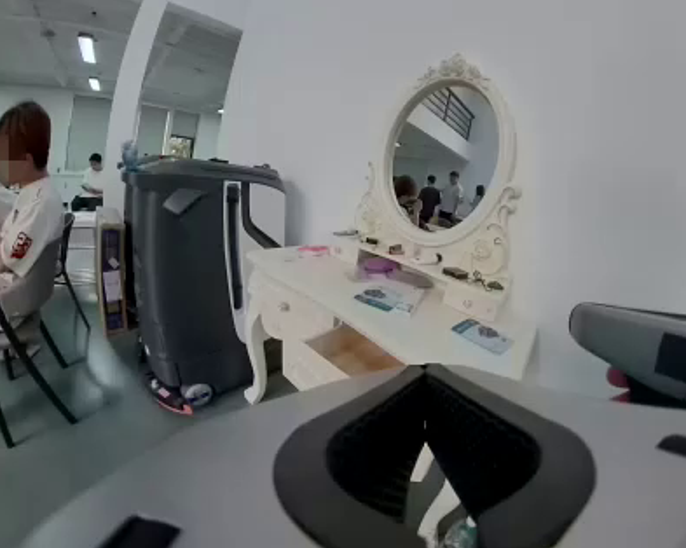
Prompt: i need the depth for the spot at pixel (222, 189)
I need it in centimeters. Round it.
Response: Around 101 centimeters.

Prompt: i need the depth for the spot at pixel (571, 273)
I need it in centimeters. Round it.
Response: Around 59 centimeters.

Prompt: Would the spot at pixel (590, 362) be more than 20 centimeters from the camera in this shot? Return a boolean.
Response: True

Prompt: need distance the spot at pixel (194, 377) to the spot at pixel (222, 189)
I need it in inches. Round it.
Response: Around 32 inches.

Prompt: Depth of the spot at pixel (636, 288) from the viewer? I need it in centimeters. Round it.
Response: Around 45 centimeters.

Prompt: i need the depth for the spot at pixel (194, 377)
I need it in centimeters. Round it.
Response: Around 115 centimeters.

